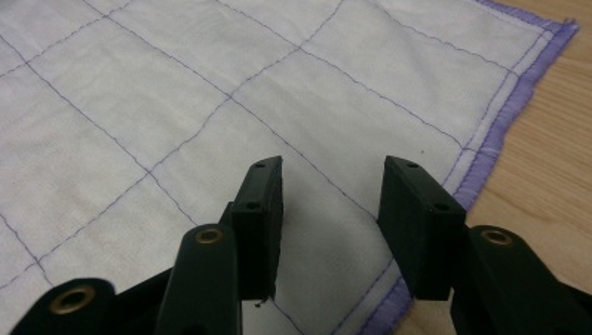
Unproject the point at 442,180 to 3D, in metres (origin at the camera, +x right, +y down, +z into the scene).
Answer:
(0.053, 0.005, 0.116)

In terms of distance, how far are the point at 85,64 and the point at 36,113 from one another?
0.032 meters

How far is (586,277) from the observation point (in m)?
0.097

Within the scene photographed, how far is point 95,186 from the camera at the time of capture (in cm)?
12.1

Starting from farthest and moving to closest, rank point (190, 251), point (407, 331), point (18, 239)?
point (18, 239) > point (407, 331) > point (190, 251)

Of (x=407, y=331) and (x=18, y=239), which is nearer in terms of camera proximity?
(x=407, y=331)

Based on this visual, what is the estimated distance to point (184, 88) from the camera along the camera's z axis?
0.476ft

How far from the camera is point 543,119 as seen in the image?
12.7cm

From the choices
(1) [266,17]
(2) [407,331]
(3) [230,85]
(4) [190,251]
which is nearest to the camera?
(4) [190,251]

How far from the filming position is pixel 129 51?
0.528 ft

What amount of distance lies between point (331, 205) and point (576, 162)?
3.74 inches

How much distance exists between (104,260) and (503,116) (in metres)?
0.158

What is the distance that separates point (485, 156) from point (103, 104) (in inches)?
6.30

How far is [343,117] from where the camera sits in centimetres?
13.3

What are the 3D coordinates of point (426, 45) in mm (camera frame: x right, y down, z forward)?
(62, -58, 152)

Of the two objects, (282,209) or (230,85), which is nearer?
(282,209)

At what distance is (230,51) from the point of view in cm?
15.7

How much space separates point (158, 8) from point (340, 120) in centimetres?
12.5

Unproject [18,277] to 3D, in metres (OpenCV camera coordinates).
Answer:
(-0.091, 0.036, 0.107)

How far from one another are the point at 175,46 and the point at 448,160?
13.6cm

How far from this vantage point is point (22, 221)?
116 millimetres

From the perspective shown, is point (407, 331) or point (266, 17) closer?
point (407, 331)

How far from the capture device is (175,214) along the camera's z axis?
0.114m
